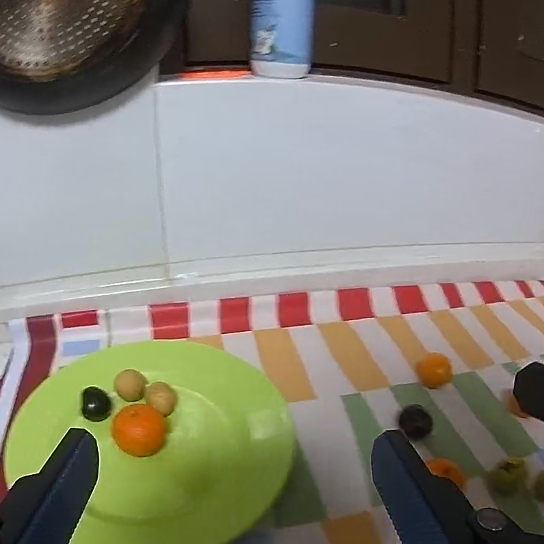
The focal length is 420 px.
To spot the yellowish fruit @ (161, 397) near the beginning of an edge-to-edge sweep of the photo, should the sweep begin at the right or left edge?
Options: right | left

left

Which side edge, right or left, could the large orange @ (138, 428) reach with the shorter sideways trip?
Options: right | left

left

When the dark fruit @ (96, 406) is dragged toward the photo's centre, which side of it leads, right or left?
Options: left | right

right

